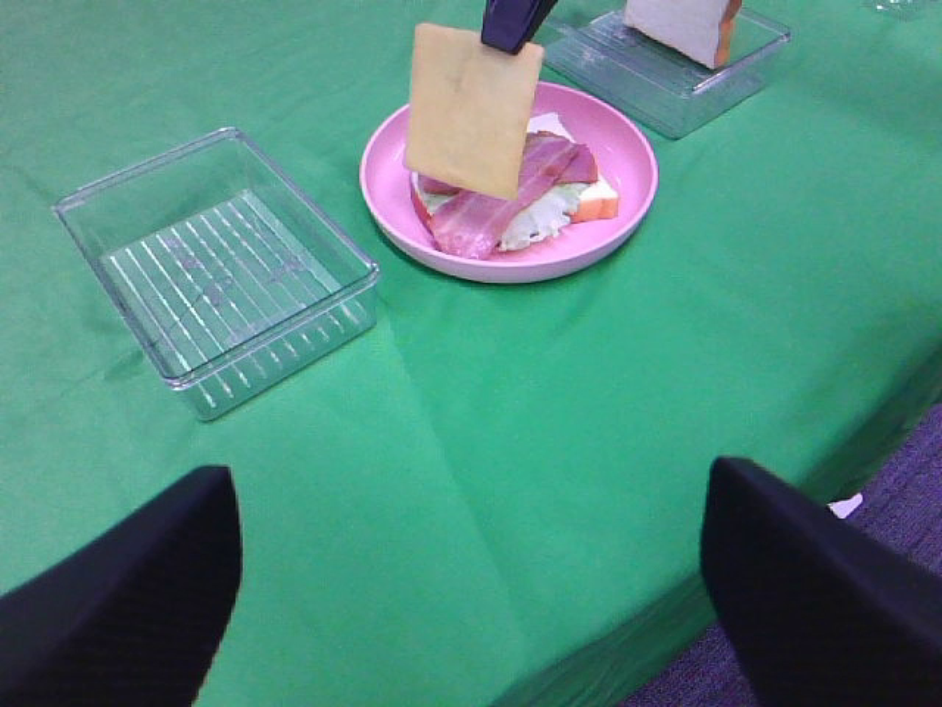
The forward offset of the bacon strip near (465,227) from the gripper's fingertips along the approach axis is 0.374 metres.
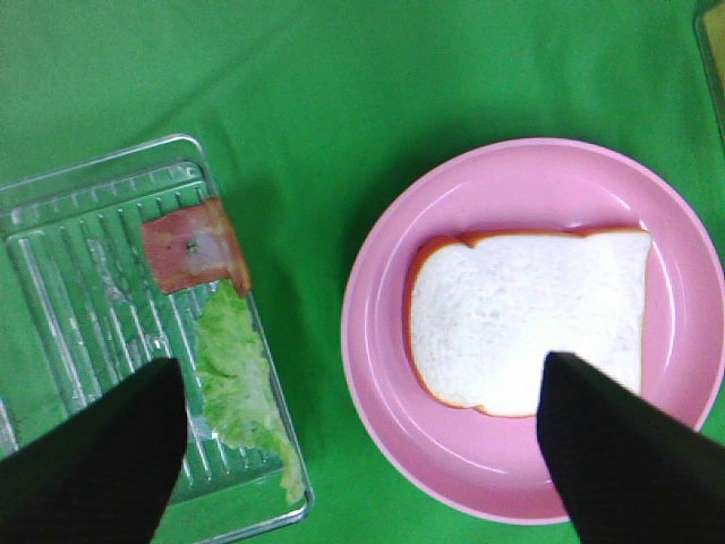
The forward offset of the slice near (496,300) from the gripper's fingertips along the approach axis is 0.168 metres.
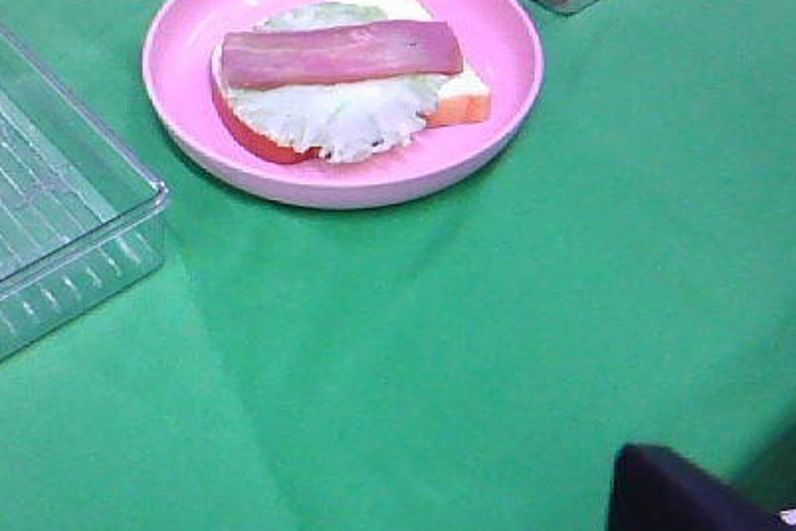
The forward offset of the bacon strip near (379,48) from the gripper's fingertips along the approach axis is 0.419 metres.
